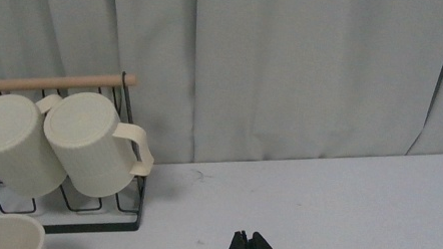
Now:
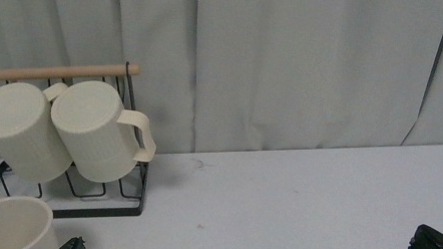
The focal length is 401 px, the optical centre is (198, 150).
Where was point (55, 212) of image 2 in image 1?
[49, 228]
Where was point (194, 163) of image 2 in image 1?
[194, 174]
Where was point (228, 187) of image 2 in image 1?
[228, 199]
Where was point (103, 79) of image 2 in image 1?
[99, 90]
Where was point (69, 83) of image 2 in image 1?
[64, 95]
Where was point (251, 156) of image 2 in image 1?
[252, 166]
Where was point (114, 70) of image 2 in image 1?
[110, 81]
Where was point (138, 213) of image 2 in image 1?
[136, 228]
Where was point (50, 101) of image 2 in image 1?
[44, 114]
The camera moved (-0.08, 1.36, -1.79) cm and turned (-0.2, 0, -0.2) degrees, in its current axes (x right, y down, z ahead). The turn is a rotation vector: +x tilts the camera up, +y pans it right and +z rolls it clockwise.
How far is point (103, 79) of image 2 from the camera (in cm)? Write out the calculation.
Same point in image 1: (99, 90)
Lens distortion: small
Without the rotation = (99, 90) rotated by (0.2, 0, 0.2) degrees = (99, 88)
Disparity in y = 88 - 79 = 9 px, too small to triangulate
Depth by eye: about 48.4 cm
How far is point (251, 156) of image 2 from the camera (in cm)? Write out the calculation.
Same point in image 1: (252, 166)
Lens distortion: small
Without the rotation = (252, 166) rotated by (0.2, 0, 0.2) degrees = (252, 165)
Disparity in y = 165 - 156 = 9 px, too small to triangulate
Depth by eye: about 62.5 cm
